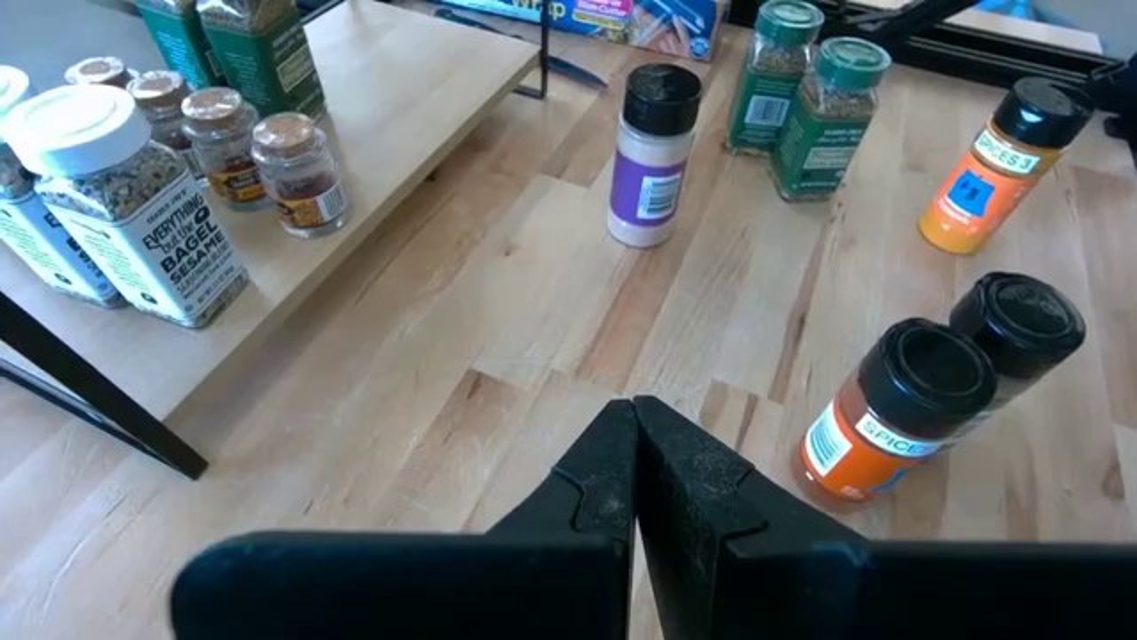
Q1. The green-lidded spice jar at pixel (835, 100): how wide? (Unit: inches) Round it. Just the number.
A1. 2

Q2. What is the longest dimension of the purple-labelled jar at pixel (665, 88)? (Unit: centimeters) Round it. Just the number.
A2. 12

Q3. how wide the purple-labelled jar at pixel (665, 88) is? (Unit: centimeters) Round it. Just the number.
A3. 4

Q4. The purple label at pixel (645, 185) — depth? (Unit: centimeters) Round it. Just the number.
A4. 36

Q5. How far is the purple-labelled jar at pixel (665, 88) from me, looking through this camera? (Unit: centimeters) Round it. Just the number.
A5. 33

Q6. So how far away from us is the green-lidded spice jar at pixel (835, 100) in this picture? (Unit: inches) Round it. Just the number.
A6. 15

